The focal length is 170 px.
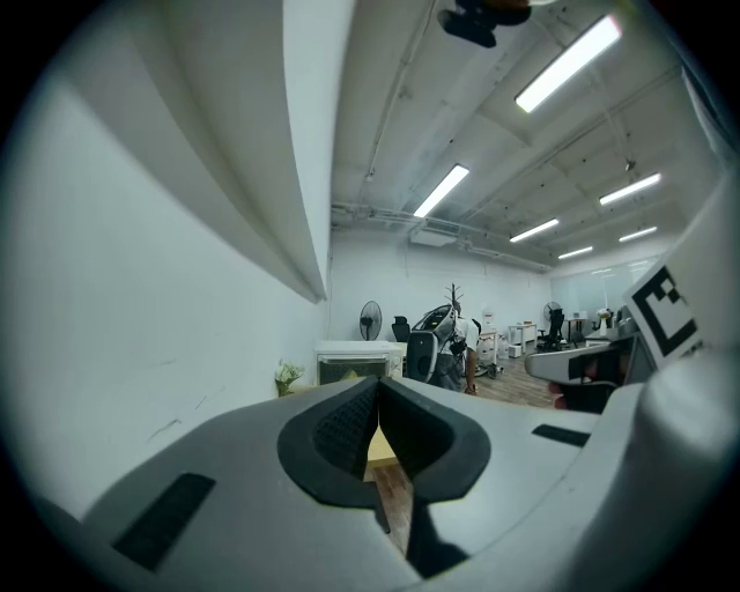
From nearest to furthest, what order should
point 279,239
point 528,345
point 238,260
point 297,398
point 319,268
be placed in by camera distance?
point 297,398
point 238,260
point 279,239
point 319,268
point 528,345

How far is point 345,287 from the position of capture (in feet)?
11.668

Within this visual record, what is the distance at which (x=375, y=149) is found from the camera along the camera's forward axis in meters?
1.676

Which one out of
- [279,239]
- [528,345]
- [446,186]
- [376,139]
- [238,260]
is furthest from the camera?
[528,345]

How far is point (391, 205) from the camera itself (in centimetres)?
305.2

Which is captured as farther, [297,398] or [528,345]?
[528,345]

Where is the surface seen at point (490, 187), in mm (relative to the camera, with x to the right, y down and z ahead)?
(2064, -1860, 2435)

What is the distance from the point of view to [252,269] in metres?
0.488

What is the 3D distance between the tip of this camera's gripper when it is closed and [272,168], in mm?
444

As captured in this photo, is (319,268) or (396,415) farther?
(319,268)

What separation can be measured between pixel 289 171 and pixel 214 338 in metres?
0.401

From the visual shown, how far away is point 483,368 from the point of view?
9.594 feet

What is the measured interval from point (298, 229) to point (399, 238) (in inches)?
143.62

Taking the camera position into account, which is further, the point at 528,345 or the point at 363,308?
the point at 528,345

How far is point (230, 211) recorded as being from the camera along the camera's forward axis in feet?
1.055

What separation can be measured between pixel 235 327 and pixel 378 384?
468 millimetres

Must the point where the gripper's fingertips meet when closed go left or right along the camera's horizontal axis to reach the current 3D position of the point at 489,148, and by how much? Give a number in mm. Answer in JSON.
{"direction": "right", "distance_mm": 1562}

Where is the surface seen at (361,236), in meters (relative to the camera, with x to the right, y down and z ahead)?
(-0.264, -1.289, 3.799)

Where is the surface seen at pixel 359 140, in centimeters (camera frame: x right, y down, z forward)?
(-16.3, -177.3, 162.5)

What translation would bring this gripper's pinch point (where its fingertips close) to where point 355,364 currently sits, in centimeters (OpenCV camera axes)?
(-9.0, 27.9, 66.5)

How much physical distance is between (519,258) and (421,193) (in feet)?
12.797

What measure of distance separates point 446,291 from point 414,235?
60.52 inches

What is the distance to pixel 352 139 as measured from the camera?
161.0 cm

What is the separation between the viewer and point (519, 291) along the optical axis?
14.676ft

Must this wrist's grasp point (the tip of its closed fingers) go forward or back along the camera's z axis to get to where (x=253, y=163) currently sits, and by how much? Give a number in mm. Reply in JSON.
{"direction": "forward", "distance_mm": 167}

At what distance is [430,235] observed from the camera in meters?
3.566

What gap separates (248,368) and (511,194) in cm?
419.3
